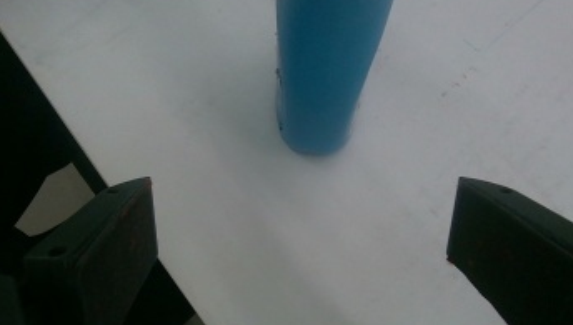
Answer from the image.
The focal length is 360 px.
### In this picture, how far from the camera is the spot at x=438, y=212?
0.266 meters.

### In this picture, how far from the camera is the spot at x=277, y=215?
0.273 meters.

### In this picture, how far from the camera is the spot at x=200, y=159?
0.292 meters.

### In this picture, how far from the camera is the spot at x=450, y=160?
0.282 meters.

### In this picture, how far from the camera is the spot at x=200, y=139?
0.298 meters.

